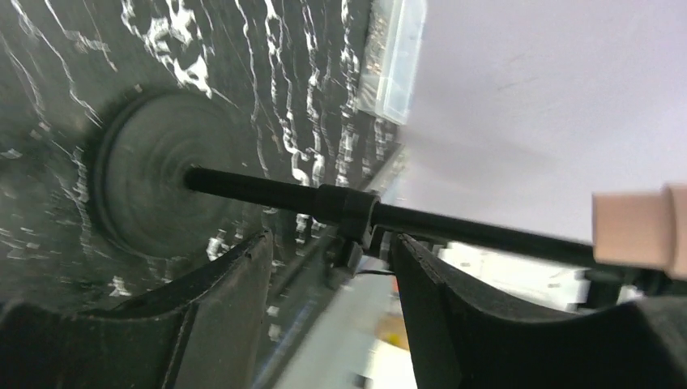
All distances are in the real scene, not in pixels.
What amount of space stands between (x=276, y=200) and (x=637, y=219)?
0.166 meters

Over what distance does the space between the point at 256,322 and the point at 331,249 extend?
16.16 inches

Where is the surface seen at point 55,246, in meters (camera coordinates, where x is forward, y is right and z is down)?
(0.182, -0.148, 0.026)

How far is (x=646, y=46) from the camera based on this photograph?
52.4 centimetres

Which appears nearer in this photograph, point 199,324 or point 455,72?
point 199,324

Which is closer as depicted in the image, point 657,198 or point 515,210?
point 657,198

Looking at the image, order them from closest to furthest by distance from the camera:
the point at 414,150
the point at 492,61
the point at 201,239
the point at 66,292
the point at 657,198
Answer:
the point at 657,198 → the point at 66,292 → the point at 201,239 → the point at 492,61 → the point at 414,150

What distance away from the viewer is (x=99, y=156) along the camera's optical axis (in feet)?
0.632

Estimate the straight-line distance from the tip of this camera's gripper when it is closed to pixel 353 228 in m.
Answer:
0.035

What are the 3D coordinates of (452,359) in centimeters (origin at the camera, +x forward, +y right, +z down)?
(7.6, 2.5, 3.5)

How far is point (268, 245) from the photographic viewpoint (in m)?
0.145

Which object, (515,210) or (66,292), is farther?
(515,210)

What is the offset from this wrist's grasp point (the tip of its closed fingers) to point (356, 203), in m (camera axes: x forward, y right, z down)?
(0.036, 0.013, -0.015)

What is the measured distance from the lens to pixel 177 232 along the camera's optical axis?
0.835ft

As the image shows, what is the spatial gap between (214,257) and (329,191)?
0.154 meters

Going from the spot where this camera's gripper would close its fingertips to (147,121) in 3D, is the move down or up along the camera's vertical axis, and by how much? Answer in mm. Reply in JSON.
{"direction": "up", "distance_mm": 65}

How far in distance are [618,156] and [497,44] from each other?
11.37 inches

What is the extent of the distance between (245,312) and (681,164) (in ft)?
2.505

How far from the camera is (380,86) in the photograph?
0.491m

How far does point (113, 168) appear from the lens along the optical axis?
20.1 cm

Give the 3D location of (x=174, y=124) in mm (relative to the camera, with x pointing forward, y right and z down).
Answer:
(233, -108, -49)

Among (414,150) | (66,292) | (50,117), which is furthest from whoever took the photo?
(414,150)

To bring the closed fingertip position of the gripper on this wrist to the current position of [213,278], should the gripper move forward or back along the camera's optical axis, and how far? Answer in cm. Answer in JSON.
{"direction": "back", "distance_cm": 5.6}

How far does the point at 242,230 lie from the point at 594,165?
0.642 meters

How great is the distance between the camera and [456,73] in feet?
2.163

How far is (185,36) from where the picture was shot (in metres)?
0.227

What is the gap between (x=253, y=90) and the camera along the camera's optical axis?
0.298 meters
